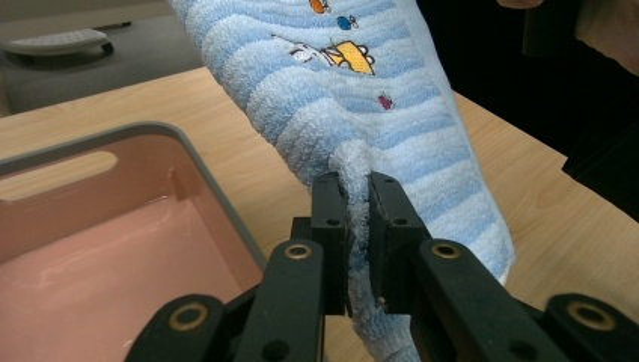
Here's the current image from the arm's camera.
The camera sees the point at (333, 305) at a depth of 8 centimeters.
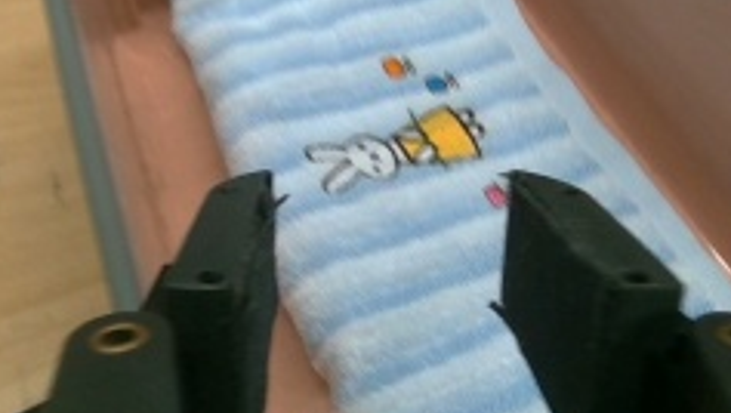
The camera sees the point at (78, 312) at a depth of 21 centimeters.
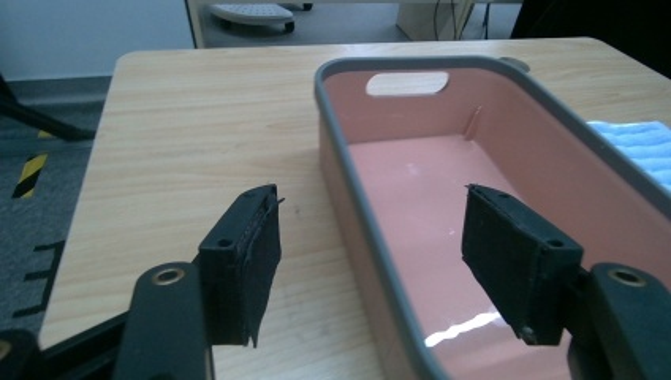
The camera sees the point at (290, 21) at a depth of 181 centimeters.
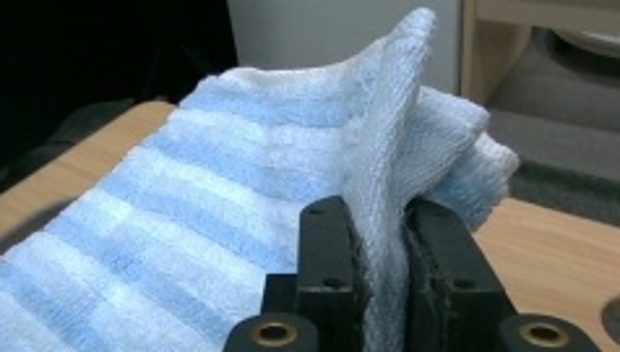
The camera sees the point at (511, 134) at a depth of 152 centimeters.
